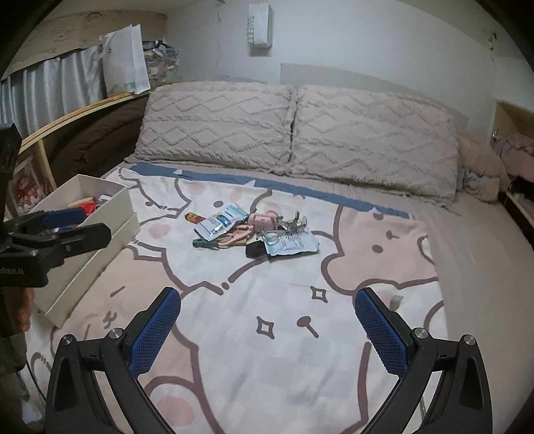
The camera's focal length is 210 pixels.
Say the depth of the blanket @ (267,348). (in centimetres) Around 23.5 cm
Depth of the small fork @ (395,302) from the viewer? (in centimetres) Around 27.5 cm
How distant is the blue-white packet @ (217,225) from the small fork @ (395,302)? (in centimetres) Around 35.1 cm
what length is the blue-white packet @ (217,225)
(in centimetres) Around 10.4 cm
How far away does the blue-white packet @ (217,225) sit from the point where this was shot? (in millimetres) Around 391 mm
